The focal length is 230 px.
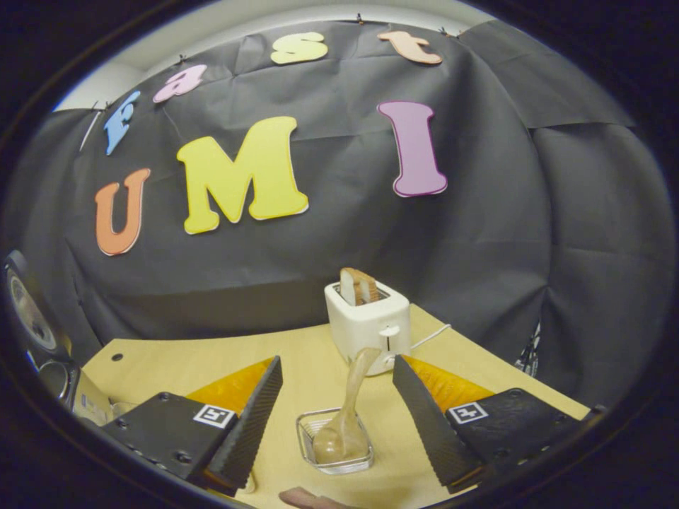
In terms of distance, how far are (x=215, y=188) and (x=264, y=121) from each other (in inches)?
9.67

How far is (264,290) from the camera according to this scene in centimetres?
57.0

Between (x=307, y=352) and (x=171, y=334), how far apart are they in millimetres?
483

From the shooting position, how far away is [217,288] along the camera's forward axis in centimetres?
55.2

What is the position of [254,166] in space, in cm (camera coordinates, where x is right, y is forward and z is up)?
(-20.8, 52.4, 25.8)

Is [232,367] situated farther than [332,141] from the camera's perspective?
No

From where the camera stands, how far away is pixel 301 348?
51.6cm

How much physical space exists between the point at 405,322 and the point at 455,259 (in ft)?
1.094

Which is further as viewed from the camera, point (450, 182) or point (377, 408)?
point (450, 182)

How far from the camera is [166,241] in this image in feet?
1.743

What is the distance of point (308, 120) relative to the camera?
1.686 feet

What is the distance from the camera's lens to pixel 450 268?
1.994 ft

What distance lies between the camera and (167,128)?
502mm

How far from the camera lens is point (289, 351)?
1.664 feet

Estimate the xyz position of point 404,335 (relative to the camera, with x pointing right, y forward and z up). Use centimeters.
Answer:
(11.5, 37.3, -15.7)

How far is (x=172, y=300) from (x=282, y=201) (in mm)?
460

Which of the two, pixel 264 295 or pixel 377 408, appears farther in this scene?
pixel 264 295

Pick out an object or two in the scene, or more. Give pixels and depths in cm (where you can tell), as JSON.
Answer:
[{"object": "spoon", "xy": [345, 417]}, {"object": "holder", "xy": [346, 466]}, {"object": "toaster", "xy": [368, 325], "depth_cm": 35.6}]
